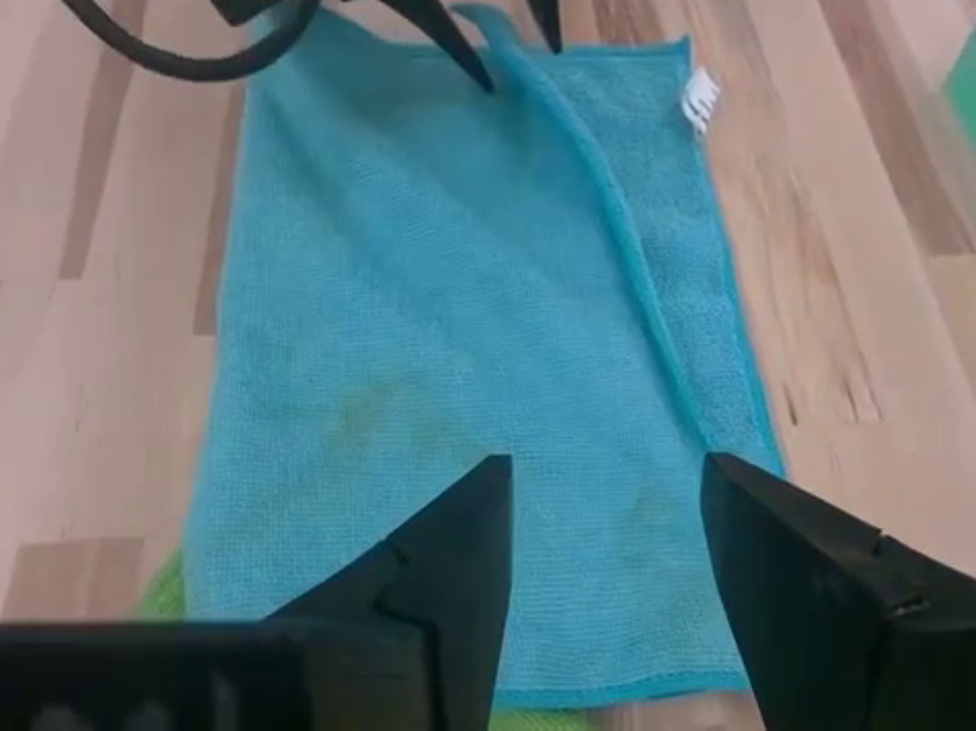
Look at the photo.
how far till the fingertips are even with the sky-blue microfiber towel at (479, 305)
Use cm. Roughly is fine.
~16 cm
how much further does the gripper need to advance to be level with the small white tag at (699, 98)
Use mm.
~255 mm
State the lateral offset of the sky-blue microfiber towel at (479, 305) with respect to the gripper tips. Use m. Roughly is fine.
Left by 0.04 m
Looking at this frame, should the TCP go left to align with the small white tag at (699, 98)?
No
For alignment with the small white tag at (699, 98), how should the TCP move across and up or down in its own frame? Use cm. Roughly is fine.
Right by 7 cm and up by 6 cm
